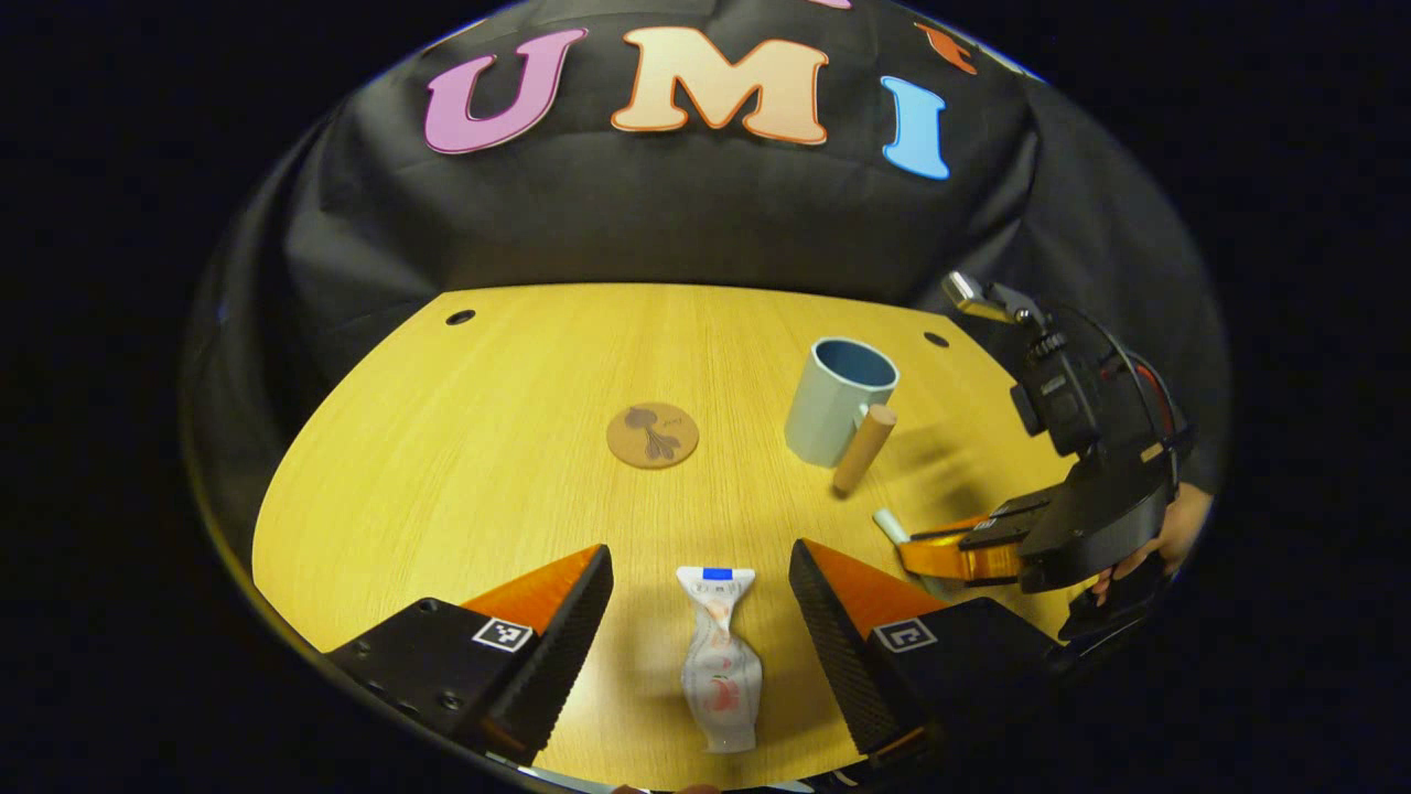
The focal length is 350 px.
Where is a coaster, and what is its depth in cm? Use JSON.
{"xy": [652, 435], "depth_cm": 29.3}
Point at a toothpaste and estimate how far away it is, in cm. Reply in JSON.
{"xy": [719, 663], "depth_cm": 13.3}
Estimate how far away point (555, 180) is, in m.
0.41
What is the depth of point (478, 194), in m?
0.39
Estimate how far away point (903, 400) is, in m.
0.36
